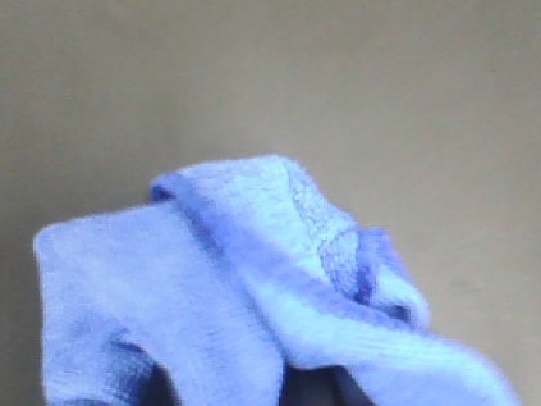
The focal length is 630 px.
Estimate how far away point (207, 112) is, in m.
0.16
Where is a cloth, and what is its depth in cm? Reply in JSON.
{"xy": [223, 314], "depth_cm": 10.8}
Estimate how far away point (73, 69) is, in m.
0.16
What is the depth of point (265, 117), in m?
0.16
